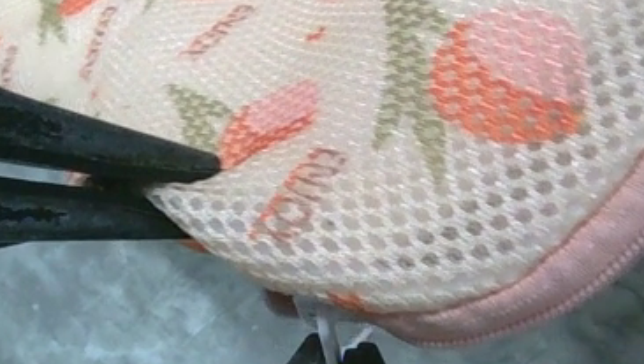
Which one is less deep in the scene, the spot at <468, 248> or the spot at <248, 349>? the spot at <468, 248>
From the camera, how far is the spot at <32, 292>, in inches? ~12.7 inches
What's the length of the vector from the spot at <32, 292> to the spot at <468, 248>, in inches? ~10.3 inches
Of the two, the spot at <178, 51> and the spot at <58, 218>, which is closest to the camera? the spot at <58, 218>
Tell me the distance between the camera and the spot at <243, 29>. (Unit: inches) ~6.6 inches
